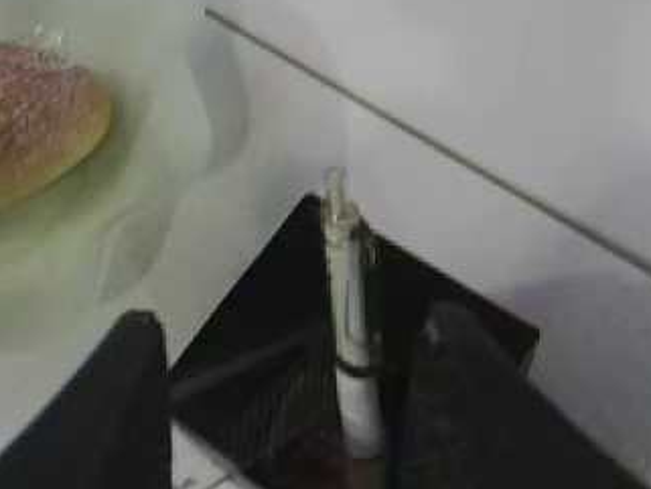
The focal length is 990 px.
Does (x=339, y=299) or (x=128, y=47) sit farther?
(x=128, y=47)

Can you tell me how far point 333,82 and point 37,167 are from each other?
0.126 meters

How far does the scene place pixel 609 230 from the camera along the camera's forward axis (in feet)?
1.232

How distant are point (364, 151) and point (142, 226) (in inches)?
3.65

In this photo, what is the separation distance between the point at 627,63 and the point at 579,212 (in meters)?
0.070

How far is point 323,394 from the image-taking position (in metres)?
0.261

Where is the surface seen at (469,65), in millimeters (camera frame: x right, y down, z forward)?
(60, -74, 409)

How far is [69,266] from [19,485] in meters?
0.311

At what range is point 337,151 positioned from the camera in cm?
40.1

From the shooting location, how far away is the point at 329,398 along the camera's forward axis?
0.261 m

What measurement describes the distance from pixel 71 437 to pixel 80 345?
11.72 inches

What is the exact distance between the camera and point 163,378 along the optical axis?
113 mm

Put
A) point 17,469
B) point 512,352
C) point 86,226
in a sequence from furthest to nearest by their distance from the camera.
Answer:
point 86,226 → point 512,352 → point 17,469

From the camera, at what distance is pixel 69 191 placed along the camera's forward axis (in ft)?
1.307

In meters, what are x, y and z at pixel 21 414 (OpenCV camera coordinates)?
(-0.111, 0.061, 0.370)

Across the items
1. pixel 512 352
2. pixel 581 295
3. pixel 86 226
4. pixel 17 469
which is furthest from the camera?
pixel 86 226

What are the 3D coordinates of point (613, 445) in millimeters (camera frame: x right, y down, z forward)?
(95, 66, 346)

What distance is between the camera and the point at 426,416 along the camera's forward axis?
0.360ft

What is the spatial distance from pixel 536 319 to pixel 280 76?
145mm

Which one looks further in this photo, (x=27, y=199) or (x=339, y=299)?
(x=27, y=199)

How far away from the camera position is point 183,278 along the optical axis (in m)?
0.387

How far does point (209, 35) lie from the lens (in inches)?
16.94

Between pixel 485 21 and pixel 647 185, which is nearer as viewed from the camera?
pixel 647 185
